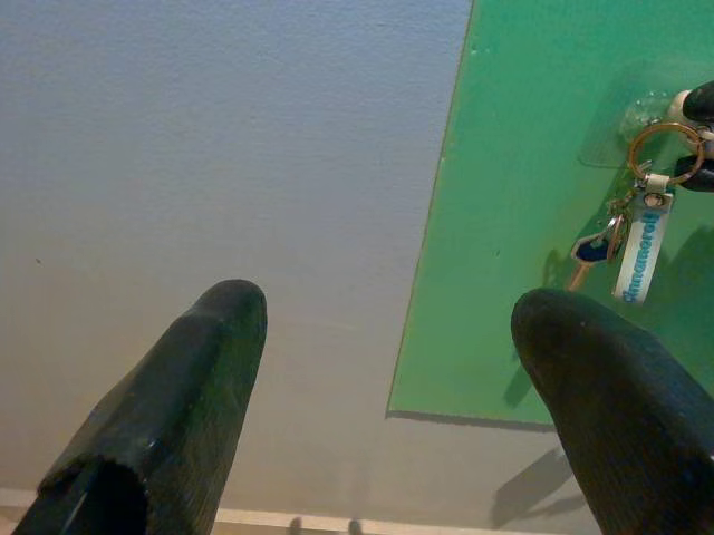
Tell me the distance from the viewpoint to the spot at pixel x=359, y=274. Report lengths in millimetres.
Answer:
About 322 millimetres
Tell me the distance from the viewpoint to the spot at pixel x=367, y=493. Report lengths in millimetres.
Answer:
About 643 millimetres
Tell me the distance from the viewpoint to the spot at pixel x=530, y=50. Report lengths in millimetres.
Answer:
About 206 millimetres
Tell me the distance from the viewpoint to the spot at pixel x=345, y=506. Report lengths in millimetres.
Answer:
About 695 millimetres
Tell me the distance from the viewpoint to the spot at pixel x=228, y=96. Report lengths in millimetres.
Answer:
About 233 millimetres
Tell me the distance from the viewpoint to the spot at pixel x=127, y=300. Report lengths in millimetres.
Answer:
About 354 millimetres
